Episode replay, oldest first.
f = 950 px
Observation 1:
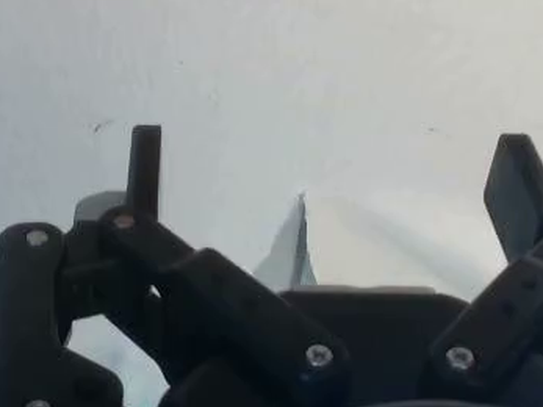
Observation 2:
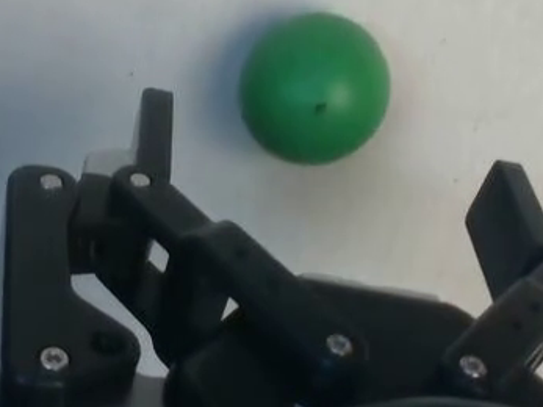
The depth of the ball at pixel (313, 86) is 263 mm.
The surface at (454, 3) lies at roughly 294 mm from the camera.
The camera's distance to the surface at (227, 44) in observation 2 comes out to 297 mm.
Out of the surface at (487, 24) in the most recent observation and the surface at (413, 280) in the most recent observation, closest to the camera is the surface at (487, 24) in the most recent observation.
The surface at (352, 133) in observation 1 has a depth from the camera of 664 mm.
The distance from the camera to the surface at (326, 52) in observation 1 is 621 mm.
